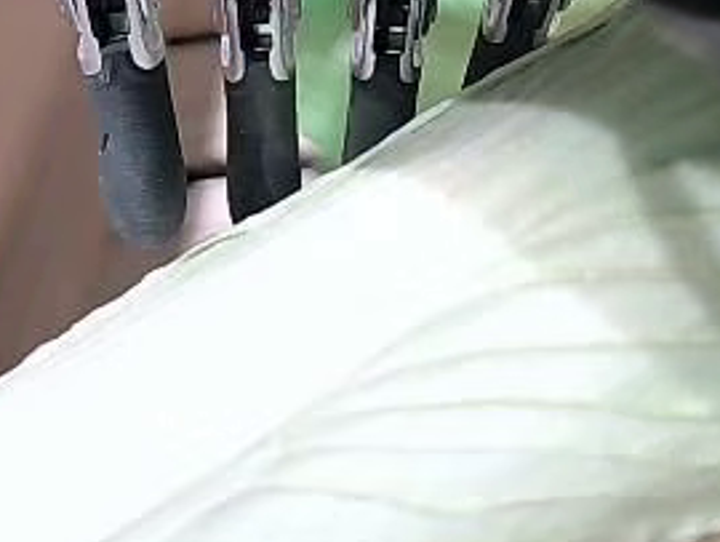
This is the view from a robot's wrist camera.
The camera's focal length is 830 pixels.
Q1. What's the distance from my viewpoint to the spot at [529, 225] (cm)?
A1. Somewhere near 11.0 cm.

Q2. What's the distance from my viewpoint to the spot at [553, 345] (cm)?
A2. Somewhere near 10.7 cm.

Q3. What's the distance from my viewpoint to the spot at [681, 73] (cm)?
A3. Somewhere near 10.8 cm.

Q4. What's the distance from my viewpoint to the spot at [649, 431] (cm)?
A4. Somewhere near 10.6 cm.

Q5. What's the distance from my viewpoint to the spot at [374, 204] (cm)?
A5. Somewhere near 11.6 cm.

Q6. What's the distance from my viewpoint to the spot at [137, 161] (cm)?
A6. Somewhere near 14.4 cm.

